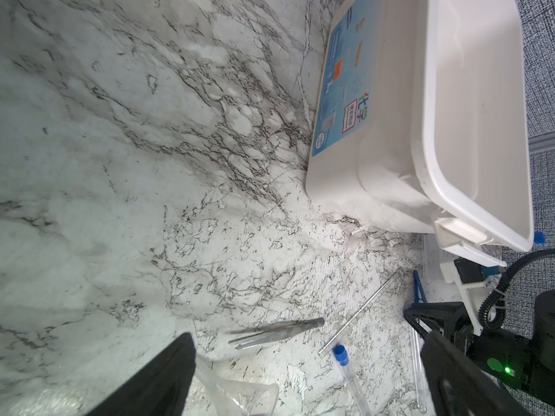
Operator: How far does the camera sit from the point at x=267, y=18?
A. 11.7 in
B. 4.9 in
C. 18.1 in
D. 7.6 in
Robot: A
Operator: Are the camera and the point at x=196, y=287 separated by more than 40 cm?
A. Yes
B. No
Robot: B
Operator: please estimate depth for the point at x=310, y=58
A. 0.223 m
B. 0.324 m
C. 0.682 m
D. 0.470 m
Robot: B
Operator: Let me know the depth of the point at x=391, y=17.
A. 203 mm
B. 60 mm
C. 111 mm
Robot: A
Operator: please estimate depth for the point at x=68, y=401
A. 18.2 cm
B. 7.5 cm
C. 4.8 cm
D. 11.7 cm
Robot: A
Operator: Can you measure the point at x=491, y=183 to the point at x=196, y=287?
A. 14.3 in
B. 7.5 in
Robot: A
